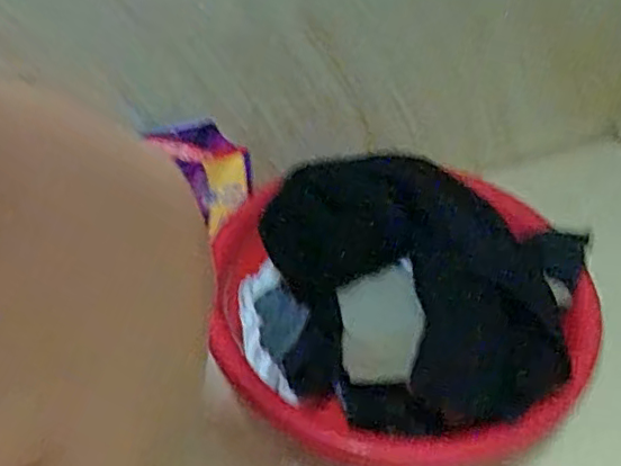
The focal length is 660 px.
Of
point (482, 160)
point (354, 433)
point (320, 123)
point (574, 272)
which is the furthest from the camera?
point (482, 160)

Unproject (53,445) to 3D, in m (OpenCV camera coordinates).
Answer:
(-0.203, 0.167, 0.523)

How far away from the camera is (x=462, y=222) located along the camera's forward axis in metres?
0.610

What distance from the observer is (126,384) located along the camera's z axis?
55.2cm

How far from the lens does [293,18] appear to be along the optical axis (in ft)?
2.172

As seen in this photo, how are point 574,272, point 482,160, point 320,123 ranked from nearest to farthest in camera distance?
point 574,272, point 320,123, point 482,160

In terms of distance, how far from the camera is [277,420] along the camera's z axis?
0.525 metres

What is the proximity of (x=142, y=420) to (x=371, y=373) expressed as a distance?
195mm

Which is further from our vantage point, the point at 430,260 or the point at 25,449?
the point at 430,260

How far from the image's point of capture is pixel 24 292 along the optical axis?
543 millimetres

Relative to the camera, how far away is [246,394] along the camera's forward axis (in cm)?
54.3

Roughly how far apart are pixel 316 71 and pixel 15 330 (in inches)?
16.33

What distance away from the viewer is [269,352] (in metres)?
0.650

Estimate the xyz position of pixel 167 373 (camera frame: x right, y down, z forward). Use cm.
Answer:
(-12.0, 11.7, 55.5)

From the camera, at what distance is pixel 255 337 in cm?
65.2

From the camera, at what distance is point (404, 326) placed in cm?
54.9

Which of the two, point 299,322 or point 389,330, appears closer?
point 389,330

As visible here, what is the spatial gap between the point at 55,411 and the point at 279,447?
0.649 feet

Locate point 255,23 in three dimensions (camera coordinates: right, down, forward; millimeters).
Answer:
(-55, -212, 669)

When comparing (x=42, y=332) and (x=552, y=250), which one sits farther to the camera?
(x=552, y=250)

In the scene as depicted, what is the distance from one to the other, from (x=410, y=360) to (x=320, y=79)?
36.1 cm

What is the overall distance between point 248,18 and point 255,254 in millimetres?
241

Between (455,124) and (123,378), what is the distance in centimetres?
67.3
